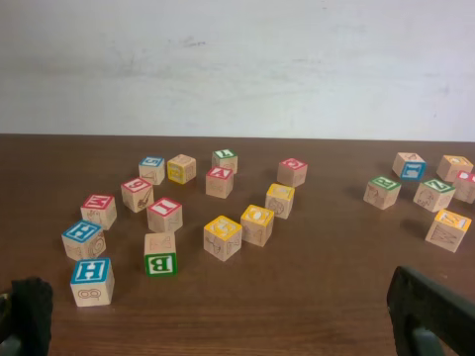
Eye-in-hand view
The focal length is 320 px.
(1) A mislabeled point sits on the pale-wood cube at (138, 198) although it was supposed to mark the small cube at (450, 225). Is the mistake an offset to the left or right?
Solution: left
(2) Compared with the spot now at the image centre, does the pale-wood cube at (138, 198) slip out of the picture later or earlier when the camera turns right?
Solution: earlier
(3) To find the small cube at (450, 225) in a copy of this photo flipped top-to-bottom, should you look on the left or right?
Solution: right
